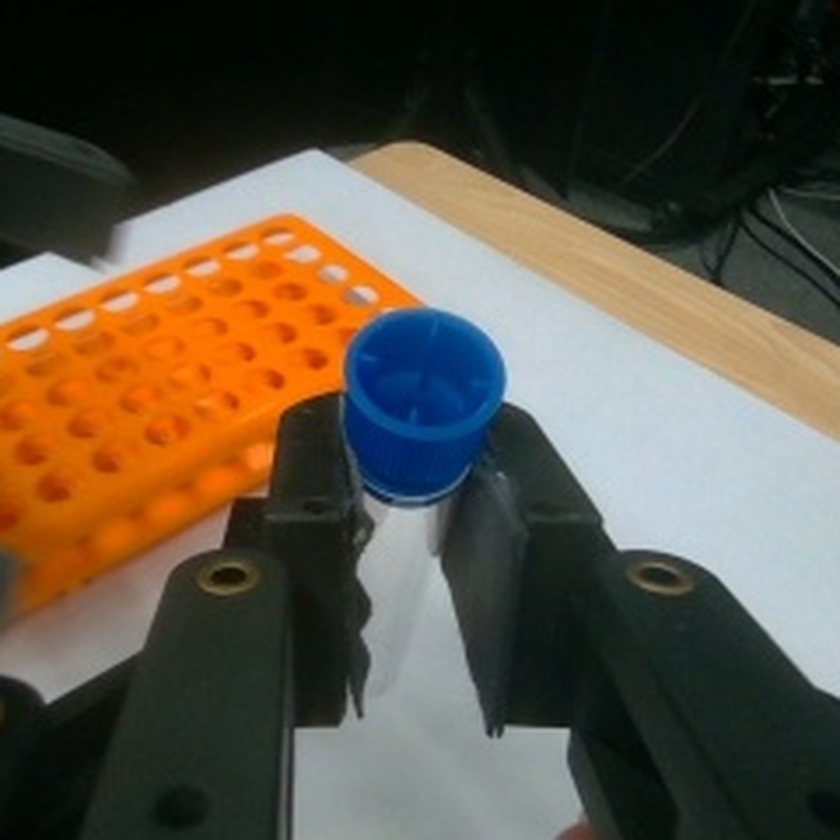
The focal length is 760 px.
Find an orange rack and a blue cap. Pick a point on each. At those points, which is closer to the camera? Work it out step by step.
Orange rack: at (85, 421), depth ≈ 30.4 cm
Blue cap: at (425, 372), depth ≈ 7.1 cm
Depths: 7.1 < 30.4
Closer: blue cap
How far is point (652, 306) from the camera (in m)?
0.451
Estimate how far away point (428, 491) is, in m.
0.074
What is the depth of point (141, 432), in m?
0.294
